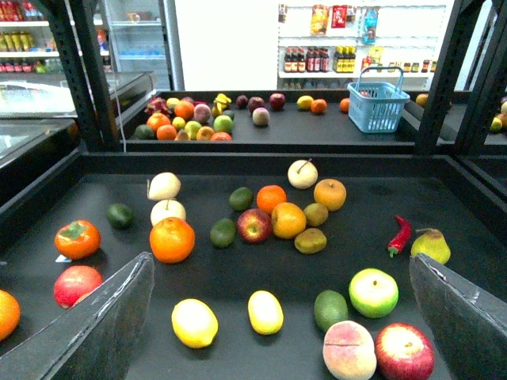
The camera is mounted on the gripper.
the slightly larger yellow fruit at x=193, y=321 z distance from camera	20 inches
closest to lens, the red chili at x=400, y=236 or the small yellow oval lemon at x=266, y=313	the small yellow oval lemon
the pear at x=432, y=246 distance to camera	25 inches
the dark tier at x=238, y=278 to the red chili at x=400, y=236 straight line	15 inches
